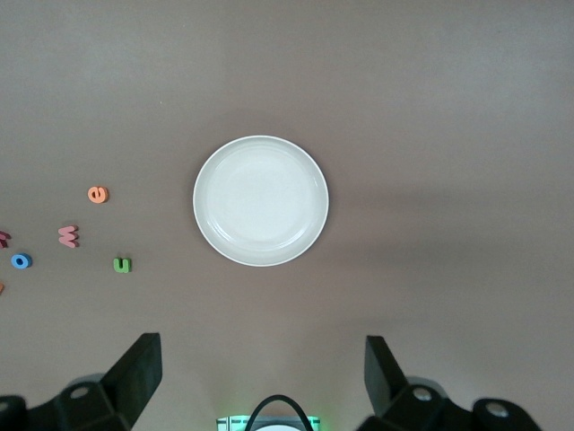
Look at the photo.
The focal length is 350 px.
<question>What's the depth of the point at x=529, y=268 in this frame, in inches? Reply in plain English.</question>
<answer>Looking through the camera, the point at x=529, y=268 is about 22.8 inches away.</answer>
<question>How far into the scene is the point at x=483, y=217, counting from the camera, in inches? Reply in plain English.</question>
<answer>The distance between the lens and the point at x=483, y=217 is 21.7 inches.</answer>
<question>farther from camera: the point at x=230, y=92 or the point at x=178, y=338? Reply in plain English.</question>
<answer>Depth comparison of the point at x=230, y=92 and the point at x=178, y=338: the farther is the point at x=178, y=338.</answer>
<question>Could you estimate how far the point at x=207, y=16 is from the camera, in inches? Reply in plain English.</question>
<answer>The point at x=207, y=16 has a depth from the camera of 18.0 inches.</answer>
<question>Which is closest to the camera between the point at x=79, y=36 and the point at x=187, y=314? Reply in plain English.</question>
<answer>Of the point at x=79, y=36 and the point at x=187, y=314, the camera is closer to the point at x=79, y=36.</answer>
